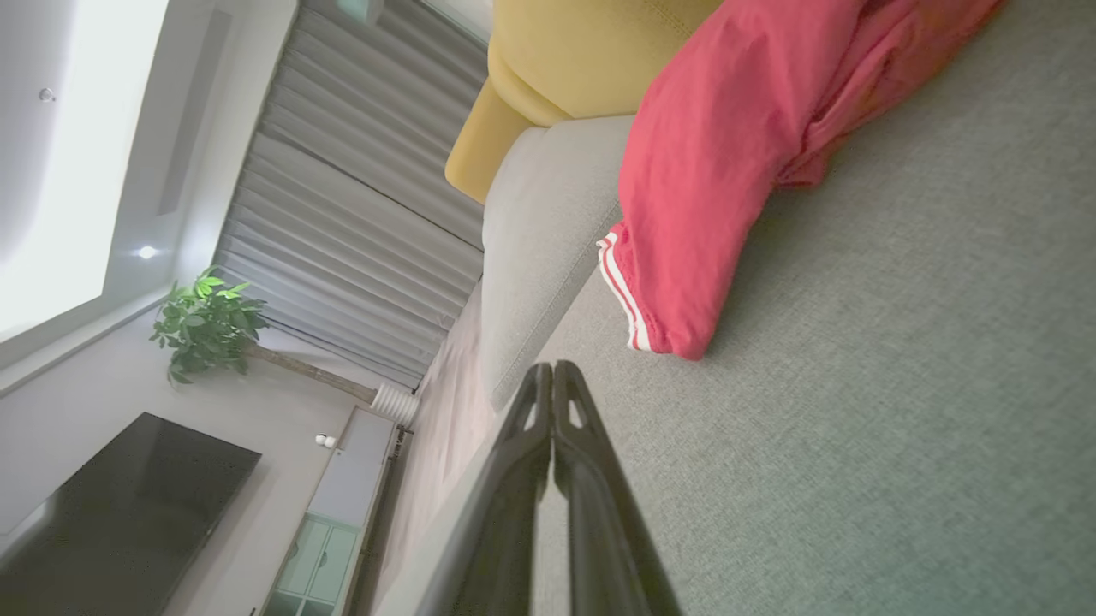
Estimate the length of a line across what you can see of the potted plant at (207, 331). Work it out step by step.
Physical size ~ 80.6 cm
Edge pixels: (183, 384), (229, 284)
Size in pixels = sqrt((229 - 183)**2 + (384 - 284)**2) = 110 px
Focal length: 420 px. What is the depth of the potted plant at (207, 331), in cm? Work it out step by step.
Depth = focal length * physical size / size in pixels = 420 * 80.6 / 110 = 307.7 cm
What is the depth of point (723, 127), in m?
0.198
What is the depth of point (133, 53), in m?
2.319
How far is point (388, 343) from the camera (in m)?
4.313
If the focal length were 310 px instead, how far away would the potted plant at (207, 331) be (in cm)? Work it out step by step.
Depth = focal length * physical size / size in pixels = 310 * 80.6 / 110 = 227.1 cm
